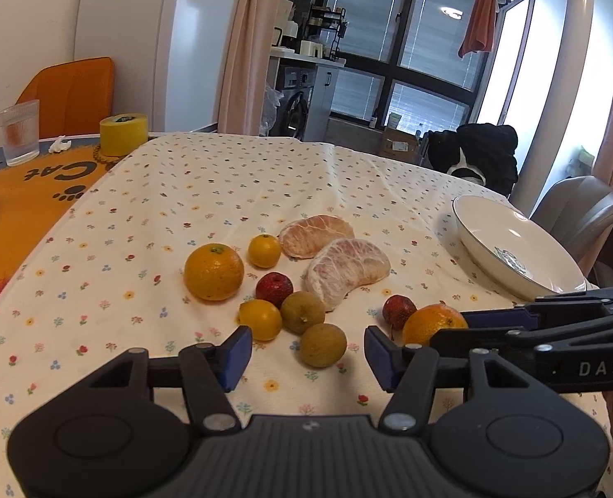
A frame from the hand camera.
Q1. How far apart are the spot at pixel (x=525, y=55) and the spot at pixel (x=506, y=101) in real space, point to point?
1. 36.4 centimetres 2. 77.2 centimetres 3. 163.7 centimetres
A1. 1

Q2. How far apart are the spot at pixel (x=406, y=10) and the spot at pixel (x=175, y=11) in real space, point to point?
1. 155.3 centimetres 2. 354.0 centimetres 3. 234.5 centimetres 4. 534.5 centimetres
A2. 3

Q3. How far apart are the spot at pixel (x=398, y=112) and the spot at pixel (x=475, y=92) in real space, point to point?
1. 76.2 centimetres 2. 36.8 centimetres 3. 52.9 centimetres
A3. 1

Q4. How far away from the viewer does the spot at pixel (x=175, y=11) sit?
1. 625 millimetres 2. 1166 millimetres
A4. 1

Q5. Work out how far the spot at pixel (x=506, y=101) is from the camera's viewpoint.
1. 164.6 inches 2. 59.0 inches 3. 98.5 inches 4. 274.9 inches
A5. 2

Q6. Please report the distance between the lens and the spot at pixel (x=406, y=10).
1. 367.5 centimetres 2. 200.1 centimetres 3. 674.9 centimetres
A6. 2

